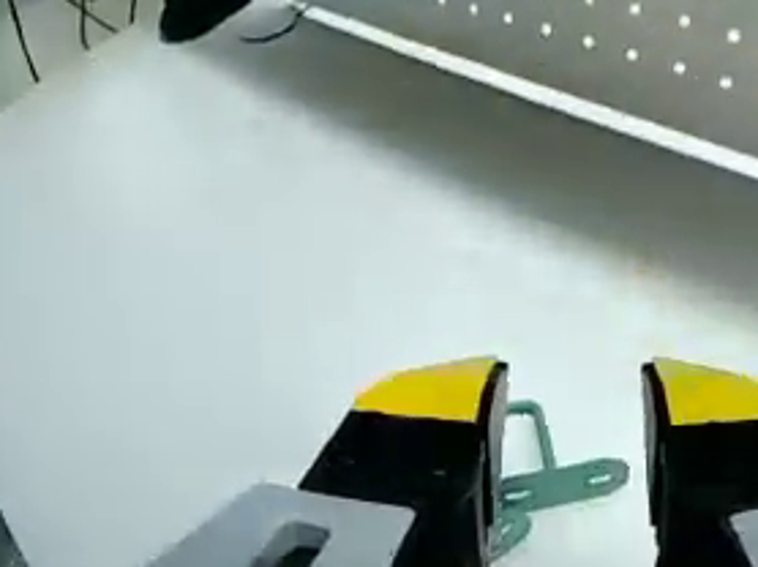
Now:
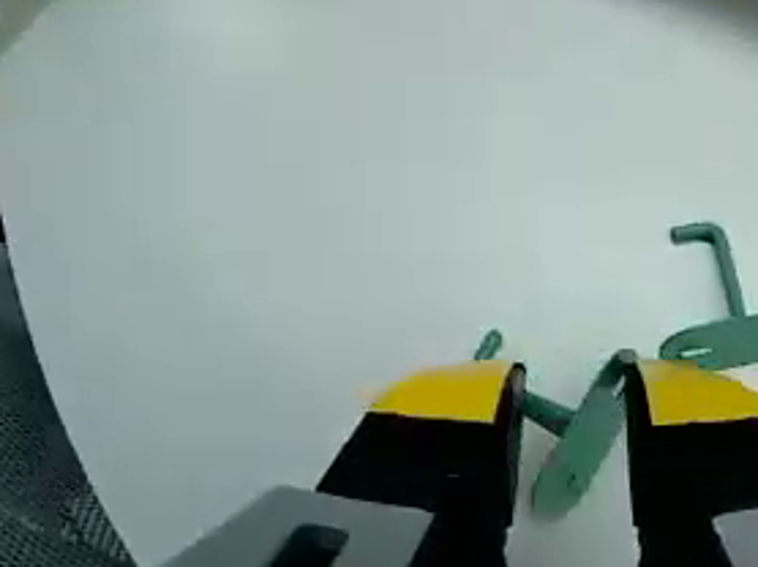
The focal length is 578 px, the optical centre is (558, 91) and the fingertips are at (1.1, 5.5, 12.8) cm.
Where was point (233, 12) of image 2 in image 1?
[154, 179]
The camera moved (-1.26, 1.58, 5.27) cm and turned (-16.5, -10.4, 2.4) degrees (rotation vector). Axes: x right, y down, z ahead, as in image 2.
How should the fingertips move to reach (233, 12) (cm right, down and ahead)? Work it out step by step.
Same point in image 1: (154, 179)
Lens distortion: too large to triangulate
Depth ≈ 26.9 cm
Right of the camera ≈ -17.2 cm
Down from the camera ≈ -4.2 cm
From the fingertips = (right, down, depth) − fingertips = (-17.2, -4.2, 26.9) − (1.1, 5.5, 12.8) = (-18.3, -9.7, 14.1) cm
Between the fingers? no
